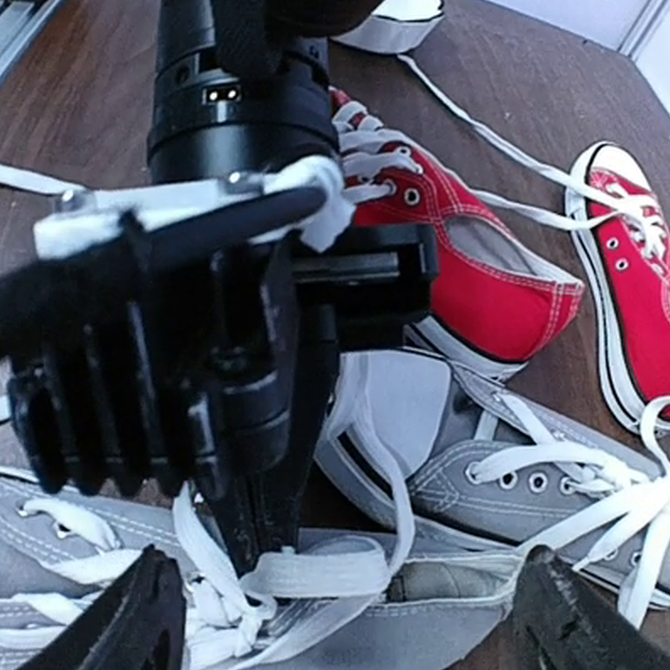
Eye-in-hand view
<question>To guard the grey shoe located at 505,472 against a sideways collision with the red shoe located at 655,354, on which side of the grey shoe located at 505,472 should a bumper go, right or left?</question>
<answer>right</answer>
<question>If someone looks at this photo as it is, which side, right or left, should they search for the red shoe located at 655,354?</question>
<answer>right</answer>
<question>In normalised coordinates running from -1 at the left edge to +1 at the right edge, is the grey shoe located at 505,472's horizontal coordinate negative or positive?</question>
<answer>positive</answer>
